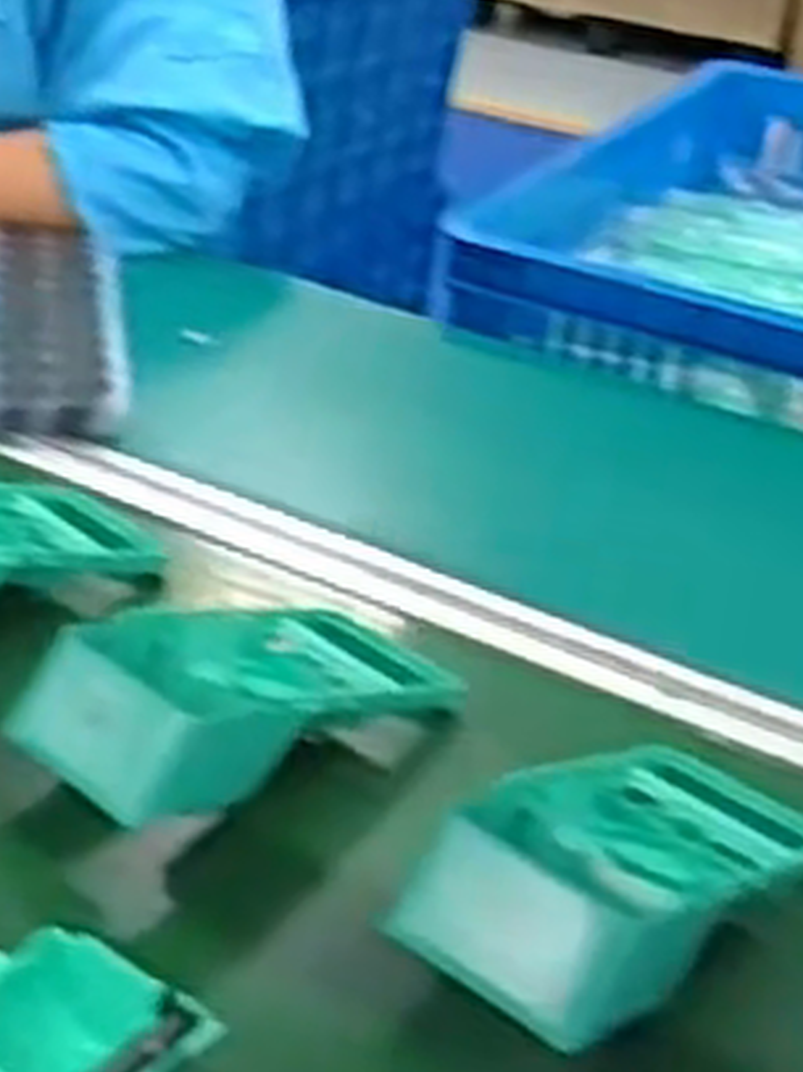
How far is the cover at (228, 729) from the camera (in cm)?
75.0
